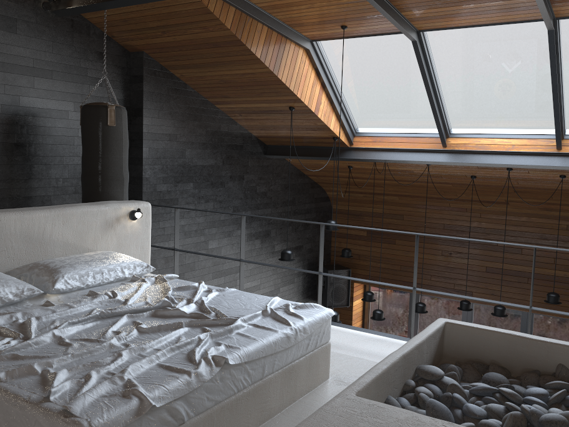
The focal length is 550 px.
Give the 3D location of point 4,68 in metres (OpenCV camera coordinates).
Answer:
(-2.55, -1.32, 5.05)

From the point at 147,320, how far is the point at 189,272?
4.17m

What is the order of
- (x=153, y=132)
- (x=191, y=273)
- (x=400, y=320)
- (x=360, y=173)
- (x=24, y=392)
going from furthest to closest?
(x=400, y=320) → (x=360, y=173) → (x=191, y=273) → (x=153, y=132) → (x=24, y=392)

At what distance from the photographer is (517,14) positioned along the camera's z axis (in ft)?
16.5

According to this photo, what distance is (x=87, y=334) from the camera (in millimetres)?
2751

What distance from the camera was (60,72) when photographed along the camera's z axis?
555 cm

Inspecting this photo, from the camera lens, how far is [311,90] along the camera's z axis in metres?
6.61

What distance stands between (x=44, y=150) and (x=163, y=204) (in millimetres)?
1560

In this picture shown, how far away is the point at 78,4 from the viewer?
5279 mm

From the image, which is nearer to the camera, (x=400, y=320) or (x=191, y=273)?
(x=191, y=273)

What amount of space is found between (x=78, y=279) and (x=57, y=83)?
9.07 feet

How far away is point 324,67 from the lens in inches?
265

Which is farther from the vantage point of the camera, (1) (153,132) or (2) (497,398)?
(1) (153,132)

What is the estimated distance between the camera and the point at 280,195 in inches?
345

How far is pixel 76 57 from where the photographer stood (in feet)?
18.7

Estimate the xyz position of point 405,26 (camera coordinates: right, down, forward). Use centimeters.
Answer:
(121, -187, 549)

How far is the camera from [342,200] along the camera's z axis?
32.9 feet

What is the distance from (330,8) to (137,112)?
2.47 metres

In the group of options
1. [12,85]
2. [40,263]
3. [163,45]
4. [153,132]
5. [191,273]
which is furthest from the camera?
[191,273]

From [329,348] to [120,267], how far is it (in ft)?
5.14

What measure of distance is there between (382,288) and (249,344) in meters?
7.98

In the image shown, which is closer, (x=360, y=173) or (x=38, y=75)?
(x=38, y=75)

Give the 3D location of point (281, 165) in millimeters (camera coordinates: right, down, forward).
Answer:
(-43, -762, 8709)
